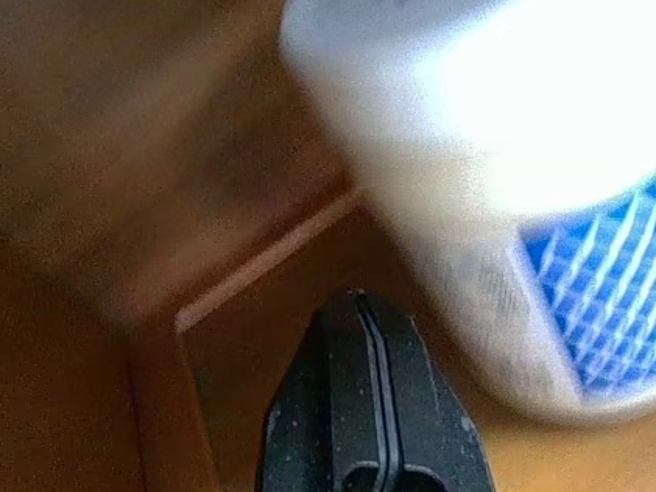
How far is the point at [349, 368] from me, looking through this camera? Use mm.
81 mm

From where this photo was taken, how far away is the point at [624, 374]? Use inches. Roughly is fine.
5 in

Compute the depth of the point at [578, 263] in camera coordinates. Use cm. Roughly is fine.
10 cm

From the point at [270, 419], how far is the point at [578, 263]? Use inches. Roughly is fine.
2 in

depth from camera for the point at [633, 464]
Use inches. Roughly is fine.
5 in

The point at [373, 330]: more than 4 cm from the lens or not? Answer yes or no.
Yes

